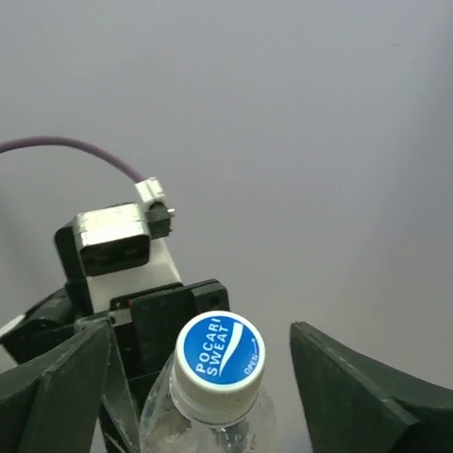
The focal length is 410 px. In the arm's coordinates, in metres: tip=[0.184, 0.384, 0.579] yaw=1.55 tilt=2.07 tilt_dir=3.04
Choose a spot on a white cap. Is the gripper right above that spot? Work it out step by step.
White cap: at (220, 353)
Where the gripper would land: (199, 332)
Error right in the image ~ 0.006 m
Error up in the image ~ -0.013 m
Image right, in the arm's axes = (cos(yaw), sin(yaw)) = (cos(1.55), sin(1.55)) = (0.021, 1.000)
Image up, in the arm's axes = (-sin(yaw), cos(yaw)) = (-1.000, 0.021)
Move = error right * image right + error up * image up = 0.006 * (0.021, 1.000) + (-0.013) * (-1.000, 0.021) = (0.013, 0.006) m
Target = tip + move = (0.184, 0.384) + (0.013, 0.006) = (0.197, 0.390) m
Length of the move = sqrt(0.013**2 + 0.006**2) = 0.014 m
Lined up (within 0.02 m)? 0.014 < 0.02, so yes
